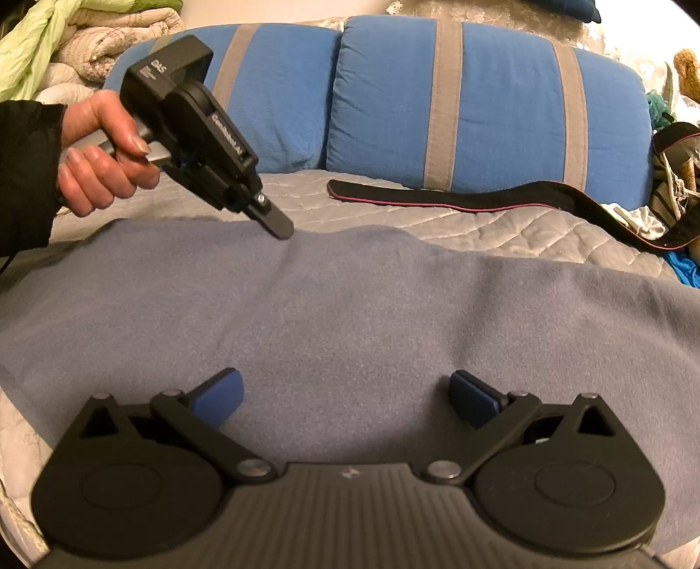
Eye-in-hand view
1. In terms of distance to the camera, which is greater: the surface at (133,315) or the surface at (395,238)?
The surface at (395,238).
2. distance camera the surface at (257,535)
1.5in.
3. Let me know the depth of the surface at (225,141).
7.3in.
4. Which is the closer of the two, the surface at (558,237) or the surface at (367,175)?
The surface at (558,237).
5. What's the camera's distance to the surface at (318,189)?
17.4in.
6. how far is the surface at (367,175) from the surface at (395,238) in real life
11.4in.
